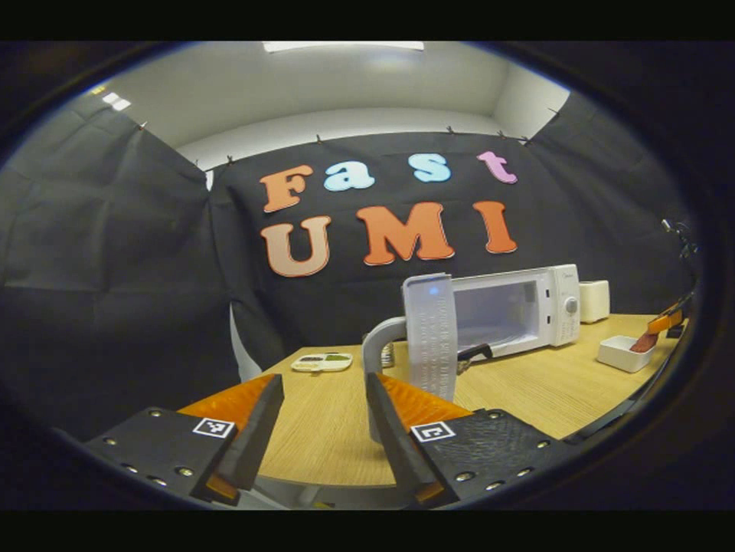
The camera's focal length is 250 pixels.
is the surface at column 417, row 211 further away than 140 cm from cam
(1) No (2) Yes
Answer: (1)
